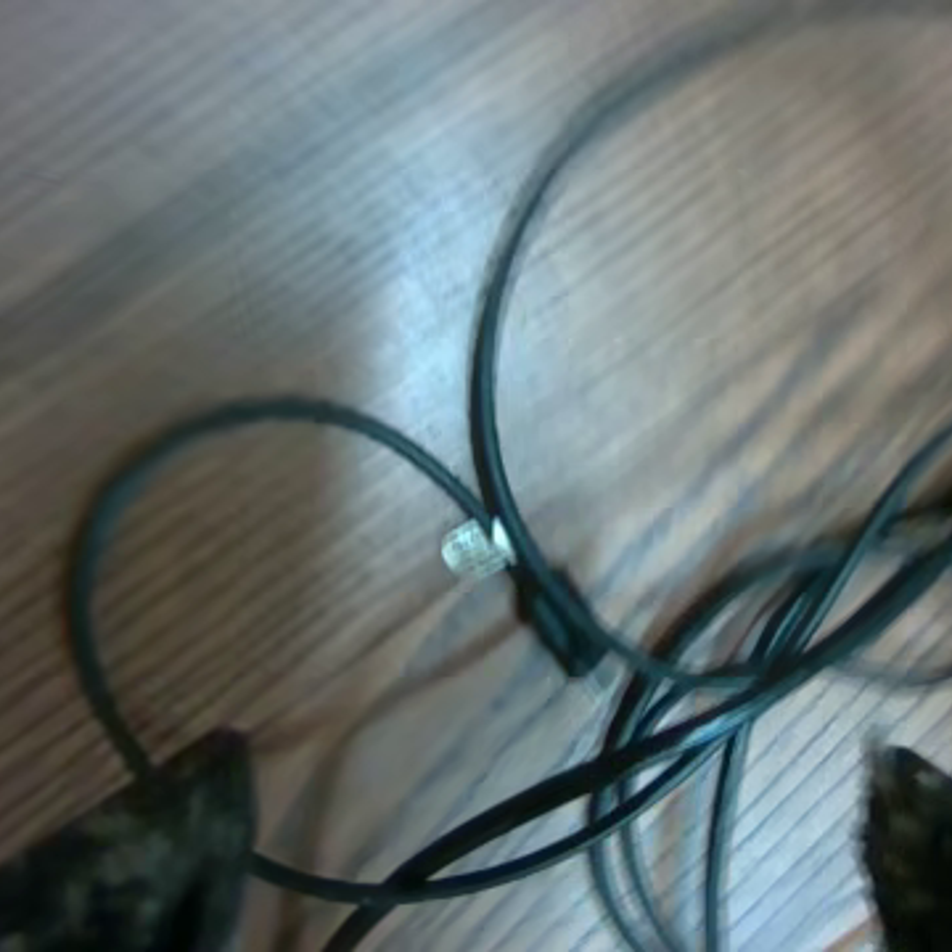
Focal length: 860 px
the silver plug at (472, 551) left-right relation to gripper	Left
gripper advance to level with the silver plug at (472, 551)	81mm
